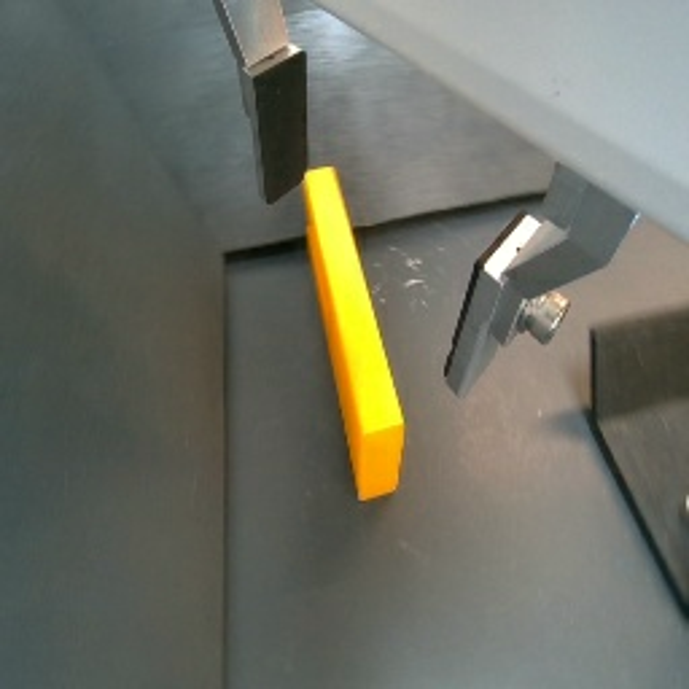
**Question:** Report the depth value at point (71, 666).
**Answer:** 140 millimetres

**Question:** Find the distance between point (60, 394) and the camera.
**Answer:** 173 millimetres

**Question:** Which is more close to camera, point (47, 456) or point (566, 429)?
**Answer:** point (47, 456)

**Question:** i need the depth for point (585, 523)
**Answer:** 213 millimetres

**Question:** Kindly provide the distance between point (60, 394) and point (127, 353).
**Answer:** 37 millimetres

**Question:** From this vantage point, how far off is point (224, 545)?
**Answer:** 213 millimetres

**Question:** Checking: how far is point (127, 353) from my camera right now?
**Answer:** 207 millimetres

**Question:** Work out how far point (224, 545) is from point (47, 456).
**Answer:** 88 millimetres

